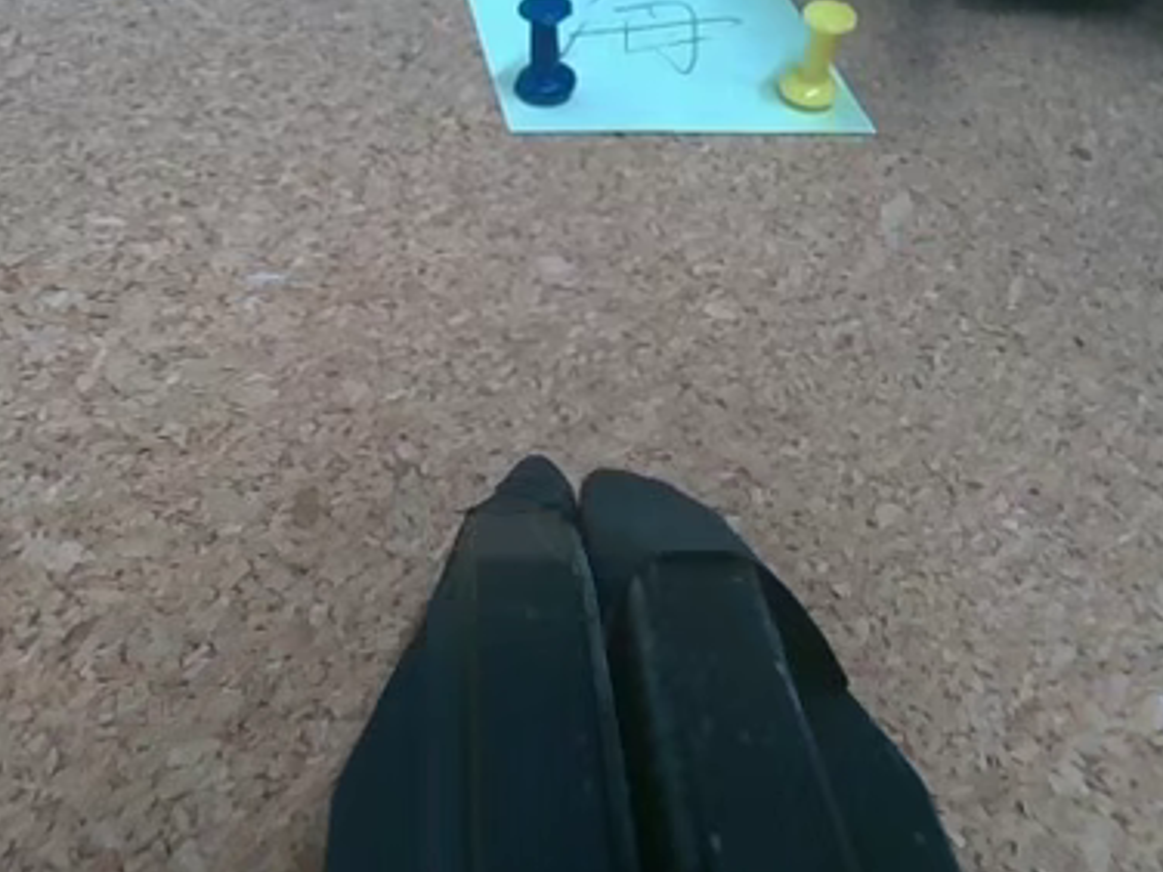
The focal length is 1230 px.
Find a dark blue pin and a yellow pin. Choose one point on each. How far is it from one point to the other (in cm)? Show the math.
Dark blue pin: at (549, 78), depth ≈ 15.9 cm
Yellow pin: at (808, 85), depth ≈ 16.6 cm
Offset in the image plane ≈ 3.6 cm
Depth offset = 16.6 - 15.9 = 0.7 cm
Total distance = √(offset in the image plane² + depth offset²) = √(3.6² + 0.7²) = 3.7 cm
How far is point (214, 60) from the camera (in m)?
0.159
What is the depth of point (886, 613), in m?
0.110
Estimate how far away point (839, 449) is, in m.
0.123
